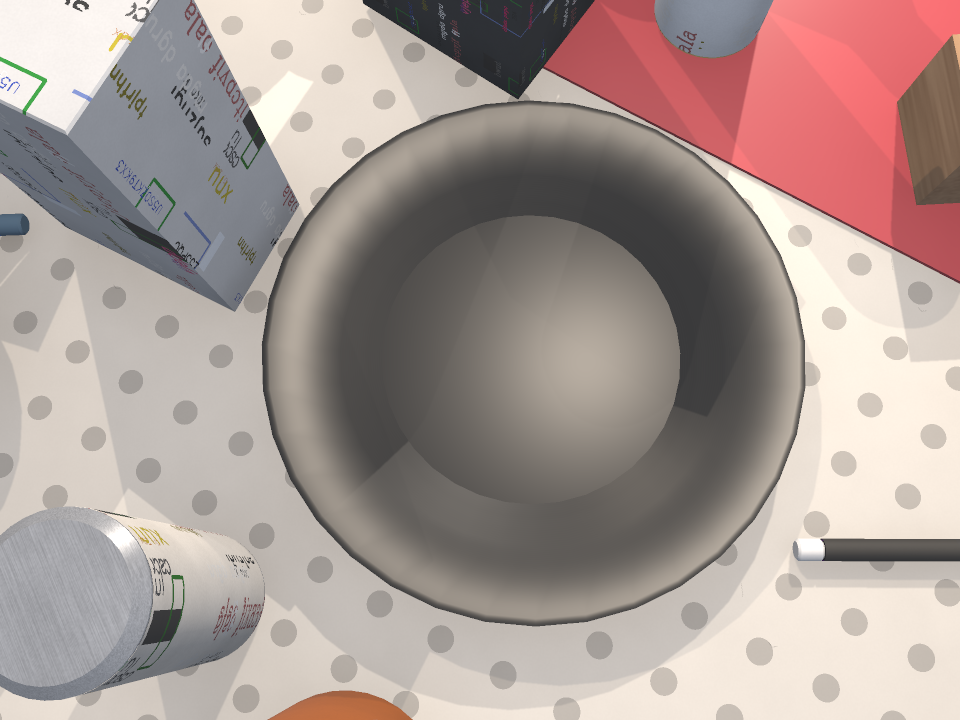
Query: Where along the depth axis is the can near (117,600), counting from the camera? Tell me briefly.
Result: Somewhere near 25 centimetres.
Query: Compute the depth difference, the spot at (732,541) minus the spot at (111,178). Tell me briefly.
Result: Looks like 8 centimetres.
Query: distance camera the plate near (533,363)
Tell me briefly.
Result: Around 39 centimetres.
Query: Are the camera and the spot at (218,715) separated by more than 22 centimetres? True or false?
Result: True
